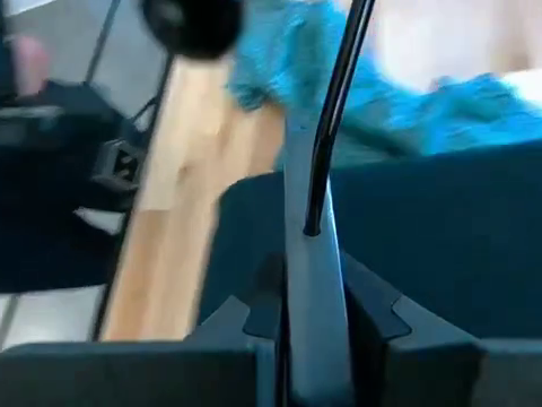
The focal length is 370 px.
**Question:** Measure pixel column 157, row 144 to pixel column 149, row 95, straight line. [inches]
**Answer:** 3.4 in.

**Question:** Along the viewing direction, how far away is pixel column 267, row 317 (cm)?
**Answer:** 6.6 cm.

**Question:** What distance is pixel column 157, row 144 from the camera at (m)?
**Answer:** 0.456 m.

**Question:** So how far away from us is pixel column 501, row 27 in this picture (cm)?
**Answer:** 33.0 cm.

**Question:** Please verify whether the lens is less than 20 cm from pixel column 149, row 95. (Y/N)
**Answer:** N.

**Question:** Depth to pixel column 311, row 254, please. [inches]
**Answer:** 3.3 in.

